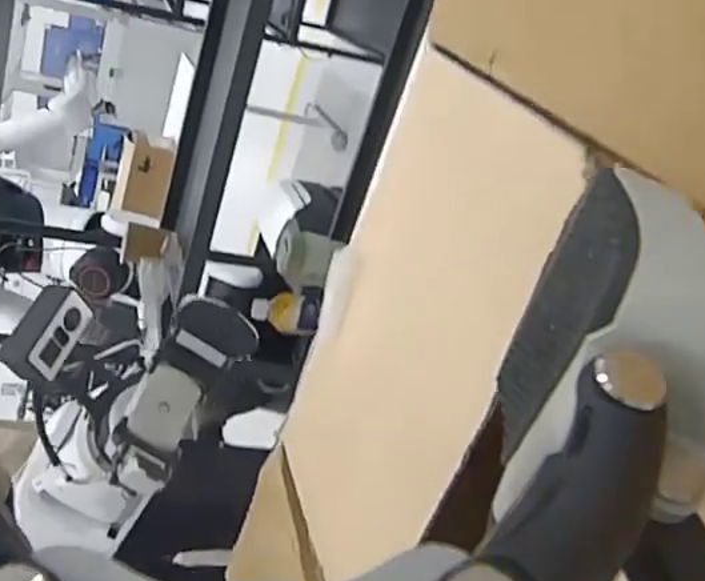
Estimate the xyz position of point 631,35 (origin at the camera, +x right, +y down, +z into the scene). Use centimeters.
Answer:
(6.7, -5.9, 15.2)

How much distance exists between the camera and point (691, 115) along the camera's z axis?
138 millimetres

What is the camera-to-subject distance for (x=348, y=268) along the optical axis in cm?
32.4

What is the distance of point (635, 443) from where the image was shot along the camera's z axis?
7.7 cm

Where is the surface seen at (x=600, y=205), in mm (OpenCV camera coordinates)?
(35, -11, 96)

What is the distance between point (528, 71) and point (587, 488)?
0.475 ft

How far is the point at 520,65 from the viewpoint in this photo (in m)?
0.19

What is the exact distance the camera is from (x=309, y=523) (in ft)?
1.06

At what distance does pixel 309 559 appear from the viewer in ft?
1.03

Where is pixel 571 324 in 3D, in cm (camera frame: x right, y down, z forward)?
(2.8, 0.5, 8.9)

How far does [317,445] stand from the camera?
33.2 centimetres

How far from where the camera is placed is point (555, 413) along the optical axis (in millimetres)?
83

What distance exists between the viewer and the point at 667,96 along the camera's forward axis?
0.471ft
